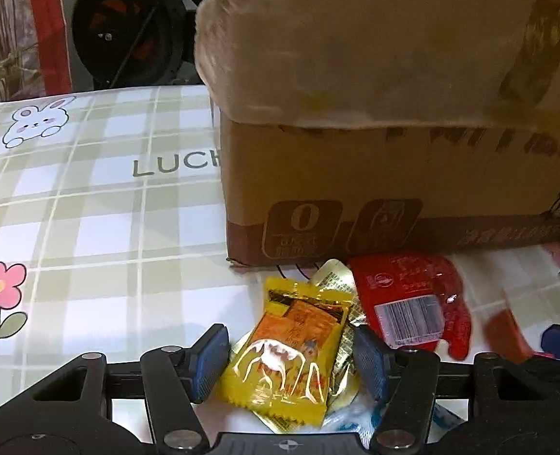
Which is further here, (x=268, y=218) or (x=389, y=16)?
(x=268, y=218)

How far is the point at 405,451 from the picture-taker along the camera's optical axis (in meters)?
0.053

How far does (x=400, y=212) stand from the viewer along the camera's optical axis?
0.545 feet

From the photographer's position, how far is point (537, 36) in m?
0.096

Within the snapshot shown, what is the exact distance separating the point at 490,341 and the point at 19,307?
25.5 centimetres

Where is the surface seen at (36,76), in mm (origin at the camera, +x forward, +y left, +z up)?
(666, 592, 370)

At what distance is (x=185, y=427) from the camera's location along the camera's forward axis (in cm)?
6.1

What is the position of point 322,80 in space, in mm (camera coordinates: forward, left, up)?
(108, -13, 47)

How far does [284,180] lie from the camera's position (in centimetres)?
14.0

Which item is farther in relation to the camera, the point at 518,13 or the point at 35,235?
the point at 35,235

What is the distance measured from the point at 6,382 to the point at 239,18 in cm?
18.2

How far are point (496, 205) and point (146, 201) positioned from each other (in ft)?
0.669

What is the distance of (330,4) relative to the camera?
89 millimetres

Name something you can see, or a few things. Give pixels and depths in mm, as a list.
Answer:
- taped cardboard box (418, 118): 125 mm
- yellow snack packet (290, 357): 131 mm
- tablecloth (54, 229): 185 mm

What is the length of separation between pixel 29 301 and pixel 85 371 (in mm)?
109

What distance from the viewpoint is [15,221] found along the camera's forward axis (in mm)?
184

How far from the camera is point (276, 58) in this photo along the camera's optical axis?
0.331 ft

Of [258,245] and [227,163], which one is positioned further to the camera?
[258,245]
